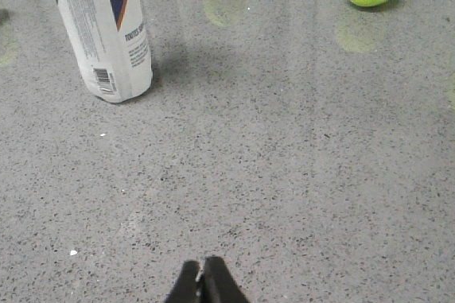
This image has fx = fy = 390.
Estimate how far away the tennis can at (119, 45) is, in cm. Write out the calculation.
True span ≈ 7.2 cm
Edges: (74, 54), (148, 40)
Apparent span = √((148 − 74)² + (54 − 40)²) = 75 px
Depth = focal length × true span ÷ apparent span = 390 × 7.2 ÷ 75 = 37.4 cm
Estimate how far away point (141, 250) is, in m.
0.287
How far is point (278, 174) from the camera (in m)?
0.325
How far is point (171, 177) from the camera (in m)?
0.334
